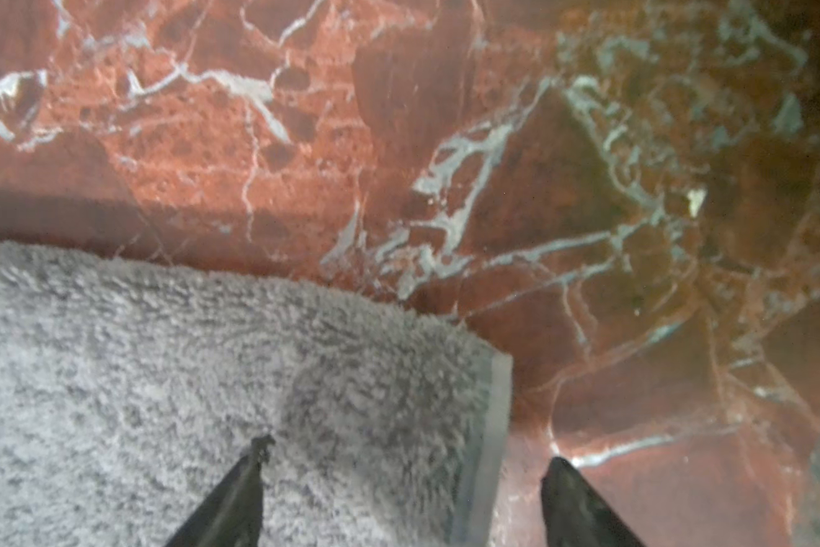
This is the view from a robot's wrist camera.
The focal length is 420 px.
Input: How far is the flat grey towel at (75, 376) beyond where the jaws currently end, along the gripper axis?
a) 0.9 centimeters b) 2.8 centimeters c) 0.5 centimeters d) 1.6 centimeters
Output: b
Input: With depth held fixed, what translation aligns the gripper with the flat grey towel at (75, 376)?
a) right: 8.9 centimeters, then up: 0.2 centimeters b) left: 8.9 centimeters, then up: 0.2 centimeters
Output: b
